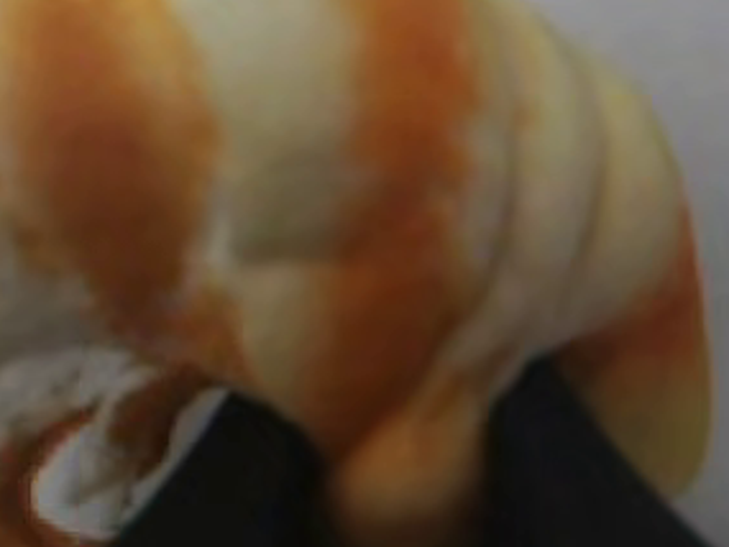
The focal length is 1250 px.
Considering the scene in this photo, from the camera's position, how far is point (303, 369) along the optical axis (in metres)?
0.098

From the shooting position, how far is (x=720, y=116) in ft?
0.558

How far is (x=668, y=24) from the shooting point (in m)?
0.170

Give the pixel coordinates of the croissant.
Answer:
(139, 192)

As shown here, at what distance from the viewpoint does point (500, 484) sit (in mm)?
96

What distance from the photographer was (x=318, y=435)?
3.98 inches

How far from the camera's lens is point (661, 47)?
0.559ft

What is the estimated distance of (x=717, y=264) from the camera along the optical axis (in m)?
0.172

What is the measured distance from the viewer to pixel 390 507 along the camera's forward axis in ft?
0.339
